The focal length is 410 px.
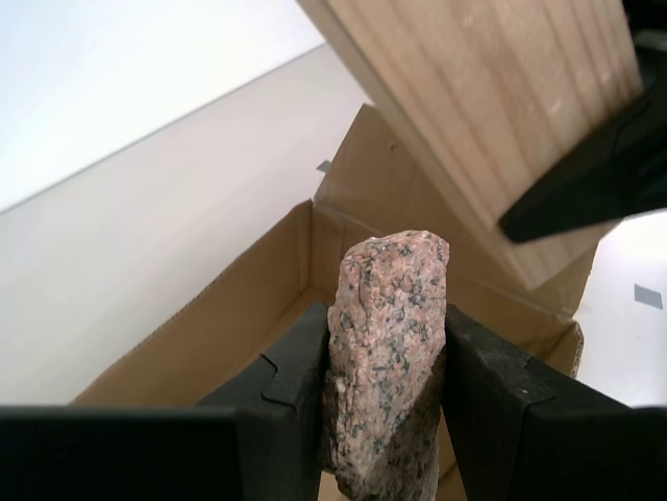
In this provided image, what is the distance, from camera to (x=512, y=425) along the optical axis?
6.2 centimetres

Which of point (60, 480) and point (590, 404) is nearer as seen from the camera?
point (60, 480)

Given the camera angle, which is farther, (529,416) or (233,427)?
(529,416)

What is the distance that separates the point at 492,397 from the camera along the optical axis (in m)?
0.068

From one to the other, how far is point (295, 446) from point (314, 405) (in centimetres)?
1.3

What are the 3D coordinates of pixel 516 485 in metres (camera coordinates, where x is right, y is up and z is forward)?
(0.026, -0.035, 0.061)

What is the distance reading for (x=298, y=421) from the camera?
0.060m

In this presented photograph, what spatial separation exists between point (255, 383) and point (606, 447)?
47mm

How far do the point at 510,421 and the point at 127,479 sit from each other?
52 mm

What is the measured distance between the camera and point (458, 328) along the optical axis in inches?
3.44

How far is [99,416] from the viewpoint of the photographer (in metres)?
0.035

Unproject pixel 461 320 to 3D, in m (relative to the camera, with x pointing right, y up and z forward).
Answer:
(0.027, -0.015, 0.092)

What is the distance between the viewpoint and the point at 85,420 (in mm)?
35

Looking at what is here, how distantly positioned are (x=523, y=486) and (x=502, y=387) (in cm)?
1.4

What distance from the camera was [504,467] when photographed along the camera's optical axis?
64mm

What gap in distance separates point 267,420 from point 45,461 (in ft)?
0.067

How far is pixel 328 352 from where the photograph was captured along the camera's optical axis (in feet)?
0.275

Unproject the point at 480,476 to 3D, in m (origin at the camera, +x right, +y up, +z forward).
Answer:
(0.025, -0.040, 0.074)

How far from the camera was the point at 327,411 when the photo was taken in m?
0.080
